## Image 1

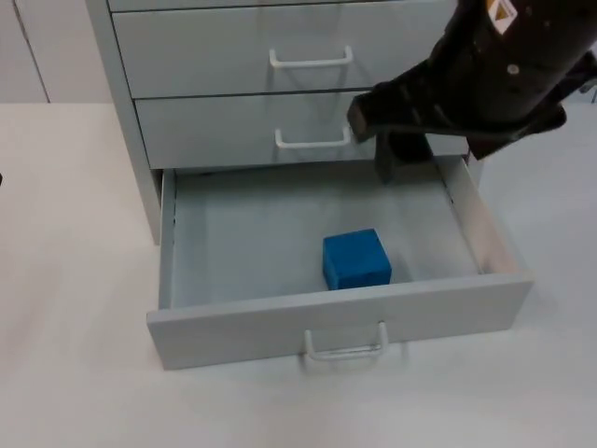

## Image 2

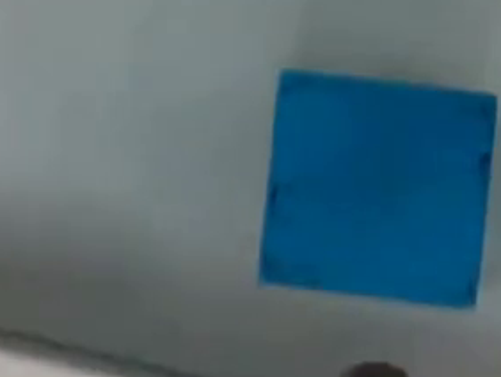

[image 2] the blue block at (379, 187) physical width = 2.0 inches.
